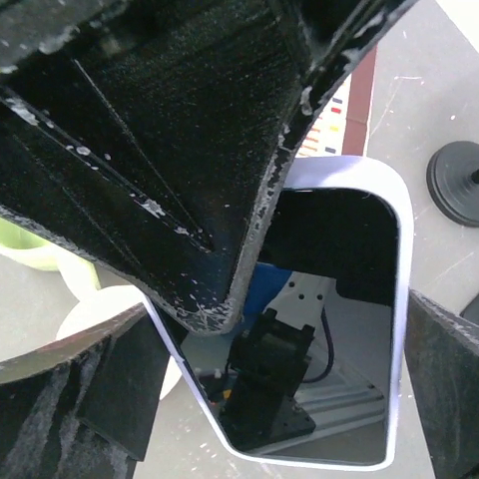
I need the distance from the fingertips to the round stand located at (x=472, y=205).
0.387 m.

